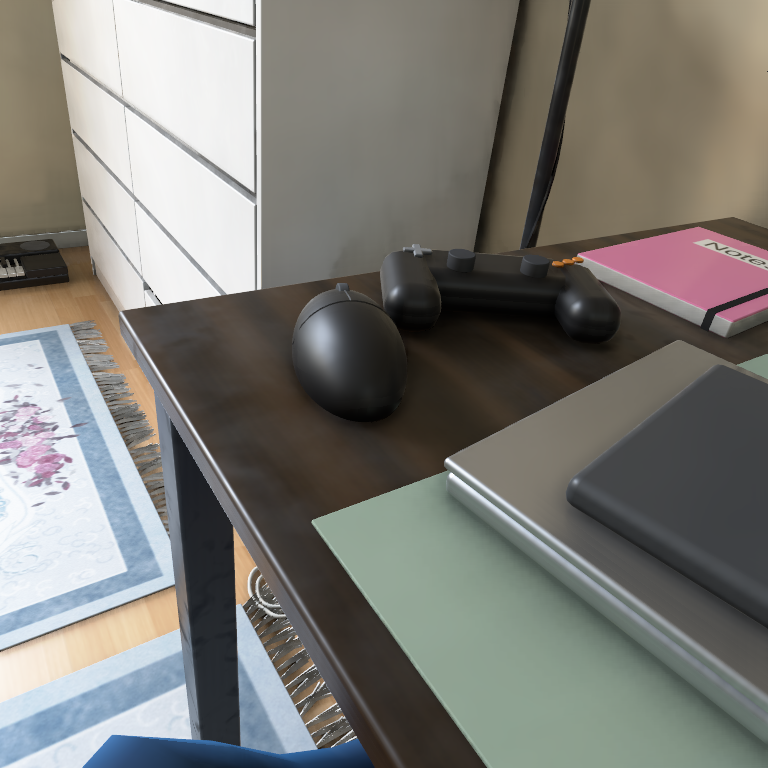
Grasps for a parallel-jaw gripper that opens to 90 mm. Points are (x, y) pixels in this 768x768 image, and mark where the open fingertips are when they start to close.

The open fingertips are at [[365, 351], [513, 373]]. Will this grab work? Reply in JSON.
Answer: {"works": false, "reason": "finger_hits_object"}

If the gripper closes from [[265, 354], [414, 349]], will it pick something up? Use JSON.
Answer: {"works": true}

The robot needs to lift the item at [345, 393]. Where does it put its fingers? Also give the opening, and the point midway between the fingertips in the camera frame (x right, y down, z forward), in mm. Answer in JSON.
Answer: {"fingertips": [[278, 372], [412, 356]], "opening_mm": 76, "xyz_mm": [-19, -11, 342]}

